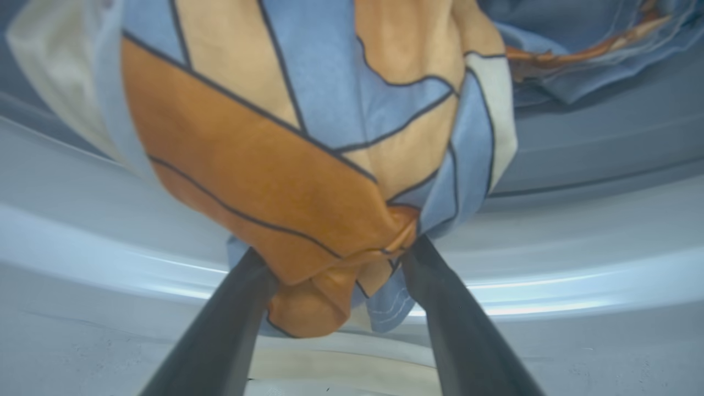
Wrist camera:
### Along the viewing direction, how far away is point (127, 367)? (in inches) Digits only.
6.8

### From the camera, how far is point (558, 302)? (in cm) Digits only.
13.6

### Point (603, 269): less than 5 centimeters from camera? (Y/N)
N

